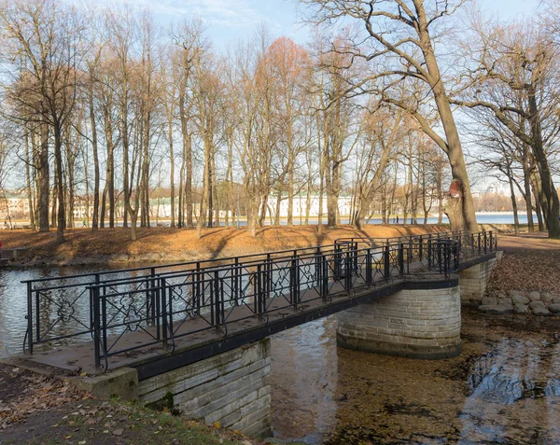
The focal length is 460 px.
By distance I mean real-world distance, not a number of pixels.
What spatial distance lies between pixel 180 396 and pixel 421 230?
37.5 meters

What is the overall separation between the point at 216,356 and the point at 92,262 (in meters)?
23.2

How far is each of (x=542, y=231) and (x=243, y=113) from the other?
2525 cm

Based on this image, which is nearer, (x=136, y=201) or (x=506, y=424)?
(x=506, y=424)

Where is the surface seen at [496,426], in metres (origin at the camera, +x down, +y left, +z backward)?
(3.52, -3.72, -7.95)

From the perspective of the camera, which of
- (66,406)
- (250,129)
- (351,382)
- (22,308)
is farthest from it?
(250,129)

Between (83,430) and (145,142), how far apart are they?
98.4 ft

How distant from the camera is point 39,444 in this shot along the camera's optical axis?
3.90m

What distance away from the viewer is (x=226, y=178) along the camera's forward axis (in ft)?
132

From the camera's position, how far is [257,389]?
7172 millimetres

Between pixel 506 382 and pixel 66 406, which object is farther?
pixel 506 382

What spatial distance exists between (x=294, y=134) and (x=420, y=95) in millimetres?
14609

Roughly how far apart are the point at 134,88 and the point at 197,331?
28.5 m

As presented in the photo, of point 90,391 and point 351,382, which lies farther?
point 351,382

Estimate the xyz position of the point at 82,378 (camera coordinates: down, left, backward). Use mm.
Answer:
(1682, 2131, -4988)

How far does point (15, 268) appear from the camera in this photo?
25.8m

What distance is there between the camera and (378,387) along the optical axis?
31.7 feet

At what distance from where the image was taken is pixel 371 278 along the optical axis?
1095cm

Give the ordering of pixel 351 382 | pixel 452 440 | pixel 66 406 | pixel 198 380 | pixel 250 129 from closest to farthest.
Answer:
pixel 66 406
pixel 198 380
pixel 452 440
pixel 351 382
pixel 250 129

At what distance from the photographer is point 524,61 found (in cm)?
1752

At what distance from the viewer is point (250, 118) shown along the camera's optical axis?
97.7ft

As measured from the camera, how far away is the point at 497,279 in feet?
61.9

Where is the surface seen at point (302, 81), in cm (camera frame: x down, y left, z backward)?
(-921, -149, -3019)
